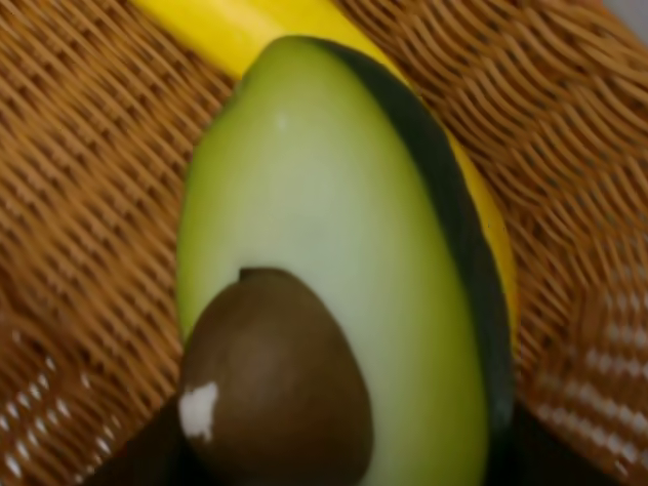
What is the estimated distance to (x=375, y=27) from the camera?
18.4cm

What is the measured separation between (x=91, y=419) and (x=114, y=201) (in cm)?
6.4

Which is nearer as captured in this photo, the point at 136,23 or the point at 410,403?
the point at 410,403

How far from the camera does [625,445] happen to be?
170mm

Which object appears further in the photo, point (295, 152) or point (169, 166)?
point (169, 166)

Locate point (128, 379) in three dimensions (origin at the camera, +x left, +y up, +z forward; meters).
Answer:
(0.059, -0.042, 0.188)

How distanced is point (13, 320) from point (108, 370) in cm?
3.0

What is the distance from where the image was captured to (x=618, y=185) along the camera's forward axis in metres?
0.180

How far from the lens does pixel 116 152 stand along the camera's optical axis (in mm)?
187

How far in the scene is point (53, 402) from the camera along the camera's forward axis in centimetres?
17.0

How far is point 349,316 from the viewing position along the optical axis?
79 mm

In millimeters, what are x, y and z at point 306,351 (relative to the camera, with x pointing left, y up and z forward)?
(2, -14, 77)

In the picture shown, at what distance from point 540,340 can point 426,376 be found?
0.467 feet

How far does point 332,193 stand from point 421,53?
11.7 cm

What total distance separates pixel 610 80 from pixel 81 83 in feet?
0.482

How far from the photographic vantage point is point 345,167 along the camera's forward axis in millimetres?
79

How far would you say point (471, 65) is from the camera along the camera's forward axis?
0.578 ft

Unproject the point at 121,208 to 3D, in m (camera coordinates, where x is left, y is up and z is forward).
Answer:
(0.061, 0.010, 0.187)

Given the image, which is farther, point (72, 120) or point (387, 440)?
point (72, 120)

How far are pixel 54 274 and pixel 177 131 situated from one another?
5.6cm

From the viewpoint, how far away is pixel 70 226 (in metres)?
0.186
